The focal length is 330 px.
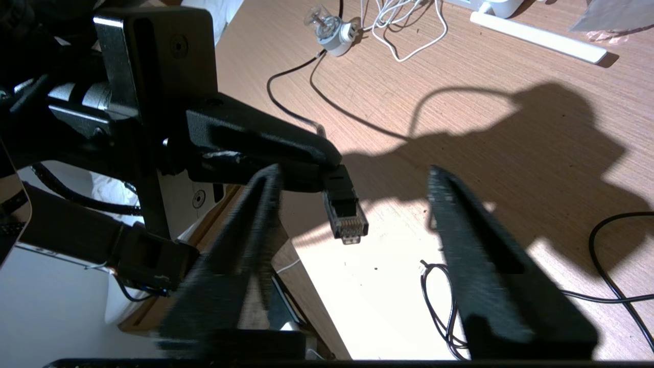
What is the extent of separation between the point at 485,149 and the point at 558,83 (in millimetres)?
97

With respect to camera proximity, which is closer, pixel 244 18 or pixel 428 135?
pixel 428 135

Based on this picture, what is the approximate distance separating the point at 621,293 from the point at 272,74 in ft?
2.257

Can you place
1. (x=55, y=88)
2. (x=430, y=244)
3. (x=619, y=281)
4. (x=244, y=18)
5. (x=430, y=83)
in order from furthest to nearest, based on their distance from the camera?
(x=244, y=18) > (x=430, y=83) > (x=430, y=244) > (x=619, y=281) > (x=55, y=88)

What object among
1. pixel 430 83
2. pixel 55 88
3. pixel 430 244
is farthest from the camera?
pixel 430 83

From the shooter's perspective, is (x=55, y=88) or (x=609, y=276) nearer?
(x=55, y=88)

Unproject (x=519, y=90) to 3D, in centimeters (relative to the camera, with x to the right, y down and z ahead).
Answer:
(21.7, -10.8, 37.1)

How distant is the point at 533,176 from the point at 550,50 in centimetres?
14.6

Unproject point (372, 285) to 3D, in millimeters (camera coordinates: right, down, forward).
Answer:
(57, 129, 426)

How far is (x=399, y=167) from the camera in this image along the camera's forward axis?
450 mm

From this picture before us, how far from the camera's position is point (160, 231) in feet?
0.615

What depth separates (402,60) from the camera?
49.9 centimetres

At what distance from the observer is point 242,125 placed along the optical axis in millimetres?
150

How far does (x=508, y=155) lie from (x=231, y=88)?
0.706 metres

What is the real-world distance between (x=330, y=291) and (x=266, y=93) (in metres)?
0.468

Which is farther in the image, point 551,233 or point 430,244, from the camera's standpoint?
point 430,244

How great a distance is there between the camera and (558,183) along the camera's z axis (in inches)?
12.70

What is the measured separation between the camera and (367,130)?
508 millimetres

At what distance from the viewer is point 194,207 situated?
0.196 m

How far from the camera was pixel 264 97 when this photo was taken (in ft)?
2.414

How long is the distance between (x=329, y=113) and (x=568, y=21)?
34.6cm

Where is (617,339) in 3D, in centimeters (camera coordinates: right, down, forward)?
(23.5, 12.5, 26.6)

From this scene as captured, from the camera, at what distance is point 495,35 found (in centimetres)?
41.0
